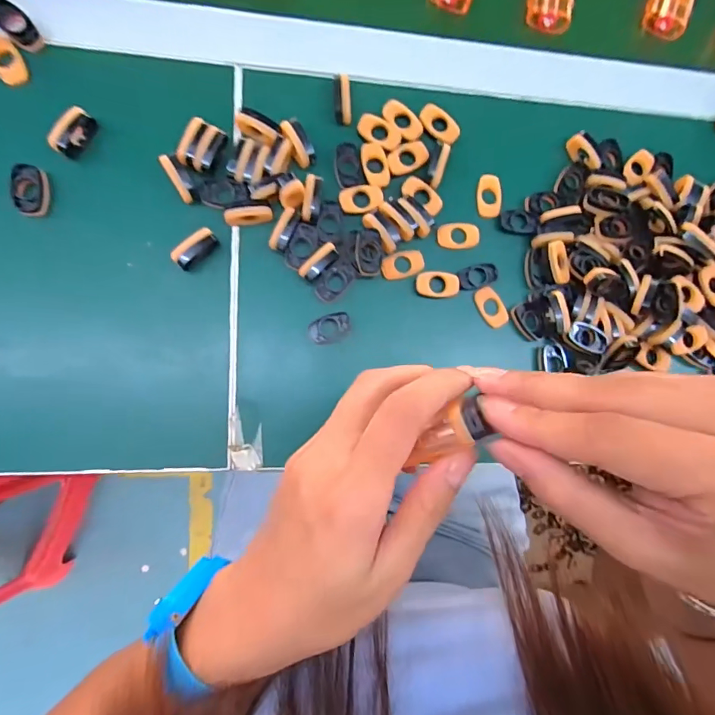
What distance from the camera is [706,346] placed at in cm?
34.7

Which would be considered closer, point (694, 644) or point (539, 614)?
point (539, 614)

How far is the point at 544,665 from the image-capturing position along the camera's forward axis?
195 millimetres

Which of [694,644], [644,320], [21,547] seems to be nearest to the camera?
[694,644]

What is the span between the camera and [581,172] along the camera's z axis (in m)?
0.356

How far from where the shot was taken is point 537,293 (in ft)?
1.145

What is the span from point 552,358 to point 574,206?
0.396ft

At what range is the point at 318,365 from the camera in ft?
1.144

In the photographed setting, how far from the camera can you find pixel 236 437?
1.073 feet

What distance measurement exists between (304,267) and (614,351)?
0.247m

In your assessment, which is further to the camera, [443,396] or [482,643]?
[482,643]

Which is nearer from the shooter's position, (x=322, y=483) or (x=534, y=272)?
(x=322, y=483)

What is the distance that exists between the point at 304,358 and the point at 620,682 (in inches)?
10.44

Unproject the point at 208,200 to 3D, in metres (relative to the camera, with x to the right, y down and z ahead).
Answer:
(-0.105, -0.112, 0.334)

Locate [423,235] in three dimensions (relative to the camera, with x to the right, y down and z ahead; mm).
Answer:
(51, -92, 339)

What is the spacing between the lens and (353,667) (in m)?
0.192

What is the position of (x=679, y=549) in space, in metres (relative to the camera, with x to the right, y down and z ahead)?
(0.104, 0.062, 0.135)

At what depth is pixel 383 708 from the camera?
0.178m

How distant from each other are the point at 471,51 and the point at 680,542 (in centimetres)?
49.4

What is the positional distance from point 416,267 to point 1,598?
96.6 centimetres

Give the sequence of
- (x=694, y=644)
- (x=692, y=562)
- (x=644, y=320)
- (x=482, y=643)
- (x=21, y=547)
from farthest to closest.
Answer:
(x=21, y=547) → (x=644, y=320) → (x=694, y=644) → (x=482, y=643) → (x=692, y=562)

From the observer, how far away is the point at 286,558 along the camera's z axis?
168 mm

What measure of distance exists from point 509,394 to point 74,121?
33.6 cm
